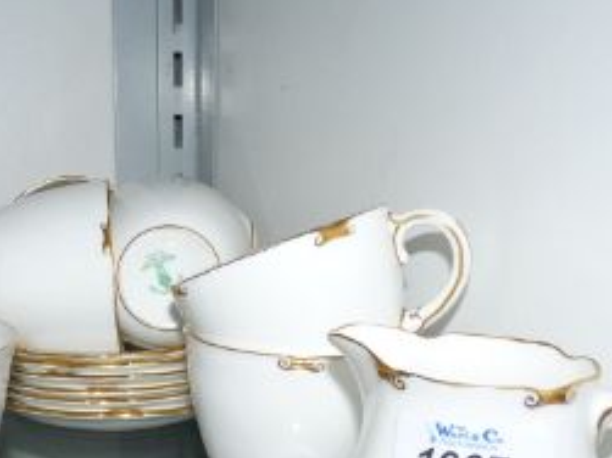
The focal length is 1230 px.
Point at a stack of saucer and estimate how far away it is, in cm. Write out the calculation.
Pixel: (101, 388)
Edges: (10, 388), (188, 391)
Size in pixels = √((188 − 10)² + (391 − 388)²) = 178 px
Actual size ≈ 8.3 cm
Distance from the camera = focal length × actual size / size in pixels = 1230 × 8.3 / 178 = 57.4 cm
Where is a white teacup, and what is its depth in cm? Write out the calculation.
Pixel: (323, 283)
Edges: (184, 317), (466, 249)
Size in pixels = √((466 − 184)² + (317 − 249)²) = 290 px
Actual size ≈ 10.8 cm
Distance from the camera = focal length × actual size / size in pixels = 1230 × 10.8 / 290 = 45.8 cm
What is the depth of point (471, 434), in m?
0.37
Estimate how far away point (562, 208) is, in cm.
44.1
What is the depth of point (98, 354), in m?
0.57
